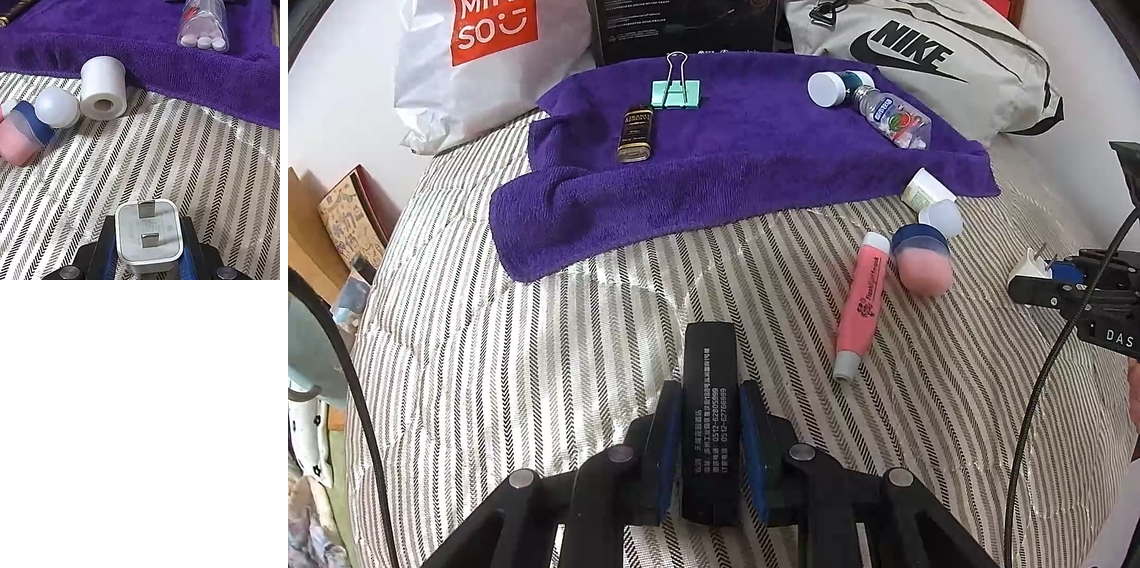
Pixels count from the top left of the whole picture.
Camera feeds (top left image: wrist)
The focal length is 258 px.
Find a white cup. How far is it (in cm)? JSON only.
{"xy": [102, 88], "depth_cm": 14.3}
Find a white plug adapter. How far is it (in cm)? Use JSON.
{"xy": [148, 237], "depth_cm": 9.8}
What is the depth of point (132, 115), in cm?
16.4
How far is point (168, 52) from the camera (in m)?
0.139
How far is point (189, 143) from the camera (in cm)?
15.1
